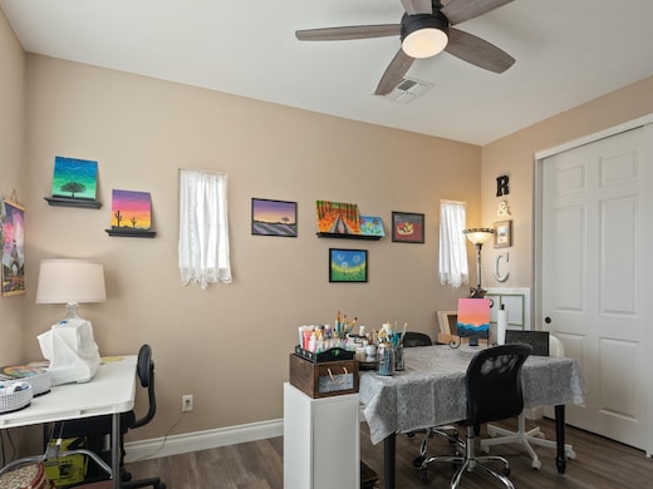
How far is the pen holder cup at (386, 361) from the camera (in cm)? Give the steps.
Endpoints: (386, 342), (386, 376)
Real span ≈ 19.0 cm
Apparent span = 376 - 342 = 34 px
Focal length ≈ 410 px
Depth = focal length · real span / apparent span = 410 · 19.0 / 34 = 229.1 cm
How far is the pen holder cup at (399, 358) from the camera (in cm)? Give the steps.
Endpoints: (398, 346), (399, 371)
Real span ≈ 15.2 cm
Apparent span = √((399 - 398)² + (371 - 346)²) = 25 px
Depth = focal length · real span / apparent span = 410 · 15.2 / 25 = 249.3 cm
